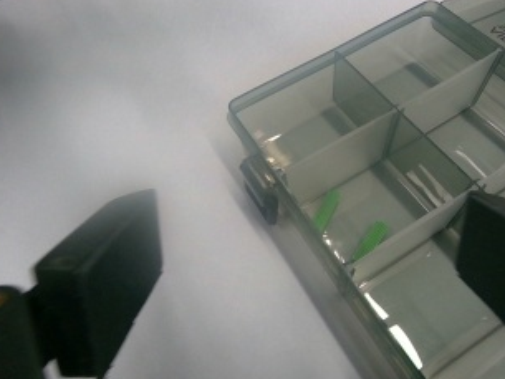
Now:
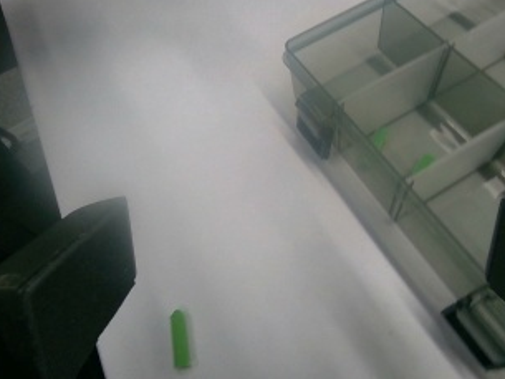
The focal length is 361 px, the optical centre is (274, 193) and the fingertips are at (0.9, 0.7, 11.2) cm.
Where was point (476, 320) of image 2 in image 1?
out of view
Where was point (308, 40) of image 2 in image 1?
[254, 99]
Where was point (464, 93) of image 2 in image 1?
[417, 155]
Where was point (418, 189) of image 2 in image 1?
[362, 272]
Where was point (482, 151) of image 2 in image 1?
[433, 225]
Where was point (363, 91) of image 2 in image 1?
[306, 161]
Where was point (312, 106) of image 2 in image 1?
[256, 172]
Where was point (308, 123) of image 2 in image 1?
[252, 189]
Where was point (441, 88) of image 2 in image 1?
[395, 147]
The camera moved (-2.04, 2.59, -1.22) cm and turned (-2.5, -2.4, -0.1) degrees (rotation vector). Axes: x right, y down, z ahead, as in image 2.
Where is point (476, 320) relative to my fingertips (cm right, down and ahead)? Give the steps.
Match in image 1: out of view, so can't triangulate
Depth by eye ~ 12.8 cm
Right of the camera = (x - centre x) * depth / focal length = (476 - 274) * 12.8 / 361 = 7.2 cm
Down from the camera = (y - centre y) * depth / focal length = (320 - 193) * 12.8 / 361 = 4.5 cm
From the fingertips = (right, down, depth) - fingertips = (7.2, 4.5, 12.8) - (0.9, 0.7, 11.2) = (6.3, 3.8, 1.6) cm
Between the fingers? no
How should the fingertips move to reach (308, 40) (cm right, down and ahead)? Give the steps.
Match in image 1: (254, 99)
Lens distortion: small
Without the rotation = (254, 99) rotated by (2.5, 2.4, 0.1) degrees = (269, 82)
Shift in y = 82 - 40 = 42 px
Pixels from centre = 82 - 193 = -111 px
Depth = (focal length * move down - pixels from centre * move ahead) / shift = (361 * 2.59 - (-111) * (-1.22)) / 42 = (934.99 - 135.42) / 42 = 799.57 / 42 = 19.0 cm
Right of the camera = (x - centre x) * depth / focal length = (308 - 274) * 19.0 / 361 = 1.8 cm
Down from the camera = (y - centre y) * depth / focal length = (40 - 193) * 19.0 / 361 = -8.1 cm
From the fingertips = (right, down, depth) - fingertips = (1.8, -8.1, 19.0) - (0.9, 0.7, 11.2) = (0.9, -8.8, 7.8) cm
Between the fingers? no
